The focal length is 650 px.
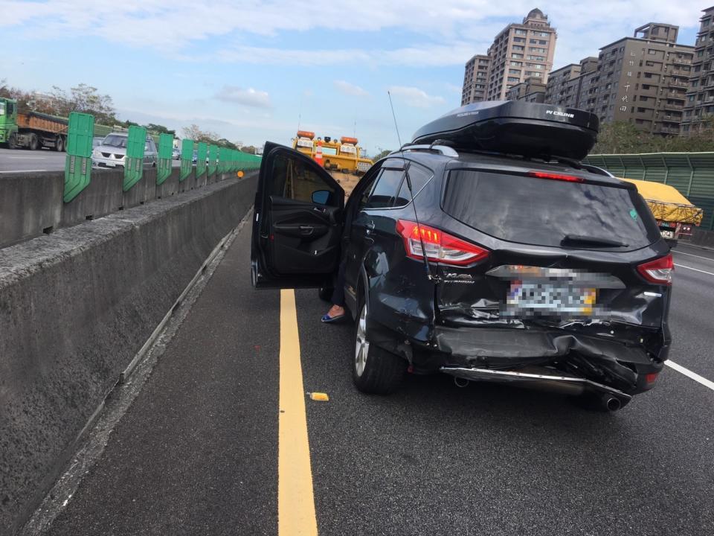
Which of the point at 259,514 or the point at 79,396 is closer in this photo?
the point at 259,514

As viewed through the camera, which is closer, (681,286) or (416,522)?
(416,522)

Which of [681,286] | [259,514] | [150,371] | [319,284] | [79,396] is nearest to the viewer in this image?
[259,514]

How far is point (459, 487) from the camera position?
131 inches

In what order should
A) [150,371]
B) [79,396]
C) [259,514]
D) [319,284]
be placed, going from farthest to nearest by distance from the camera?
1. [319,284]
2. [150,371]
3. [79,396]
4. [259,514]

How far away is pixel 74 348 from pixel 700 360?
5.73m

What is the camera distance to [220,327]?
614cm

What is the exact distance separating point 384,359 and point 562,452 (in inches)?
48.6

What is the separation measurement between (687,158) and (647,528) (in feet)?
91.8

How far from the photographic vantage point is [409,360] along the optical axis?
13.0 ft

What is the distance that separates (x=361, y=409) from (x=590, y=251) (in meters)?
1.77

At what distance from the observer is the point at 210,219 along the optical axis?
1111cm

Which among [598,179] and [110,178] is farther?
[110,178]

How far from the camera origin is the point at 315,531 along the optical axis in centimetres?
283

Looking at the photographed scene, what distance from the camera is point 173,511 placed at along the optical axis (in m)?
2.88

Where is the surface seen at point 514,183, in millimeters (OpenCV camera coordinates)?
(962, -516, 3979)

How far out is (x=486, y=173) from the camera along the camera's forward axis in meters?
3.99

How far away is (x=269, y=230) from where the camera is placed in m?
6.29

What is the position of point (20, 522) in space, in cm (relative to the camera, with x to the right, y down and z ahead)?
(-136, 103, 263)

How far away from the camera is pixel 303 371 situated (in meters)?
5.04

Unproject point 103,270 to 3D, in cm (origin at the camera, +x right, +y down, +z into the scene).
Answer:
(-172, 2, 440)

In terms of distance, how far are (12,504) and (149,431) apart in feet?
3.64

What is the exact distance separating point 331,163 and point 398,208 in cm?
1967
